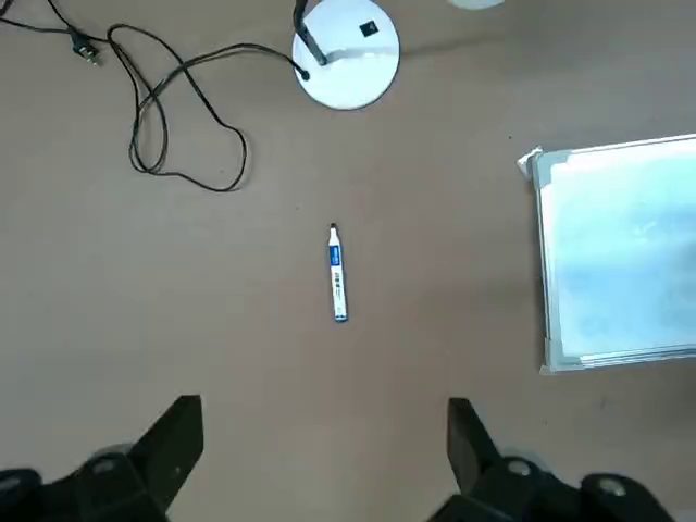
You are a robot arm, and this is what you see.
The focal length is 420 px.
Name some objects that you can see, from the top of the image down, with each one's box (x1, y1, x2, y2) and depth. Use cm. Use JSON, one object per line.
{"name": "black power cord", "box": [0, 0, 309, 192], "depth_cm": 57.6}
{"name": "white desk lamp", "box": [293, 0, 400, 110], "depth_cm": 54.2}
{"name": "clear plastic box", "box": [524, 135, 696, 372], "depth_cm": 55.0}
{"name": "blue and white marker", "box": [328, 223, 348, 322], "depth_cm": 58.3}

